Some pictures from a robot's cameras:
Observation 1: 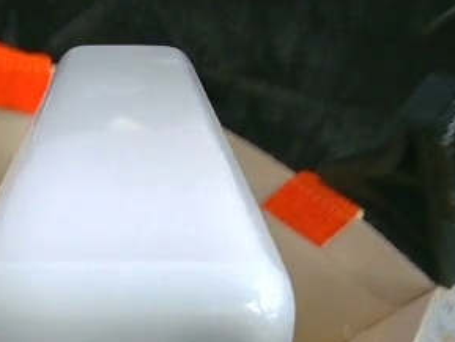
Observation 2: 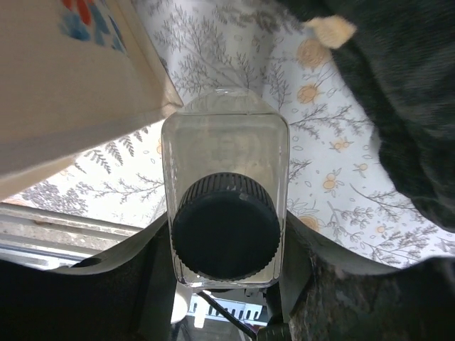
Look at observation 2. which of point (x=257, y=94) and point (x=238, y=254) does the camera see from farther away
point (x=257, y=94)

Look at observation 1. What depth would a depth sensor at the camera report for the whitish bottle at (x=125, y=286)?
7.3 cm

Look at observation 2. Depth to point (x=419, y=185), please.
26.3 cm

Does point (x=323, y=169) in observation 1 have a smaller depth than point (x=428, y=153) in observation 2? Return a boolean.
false

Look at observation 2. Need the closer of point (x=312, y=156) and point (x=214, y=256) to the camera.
point (x=214, y=256)

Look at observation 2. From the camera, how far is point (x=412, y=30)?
15.1 cm

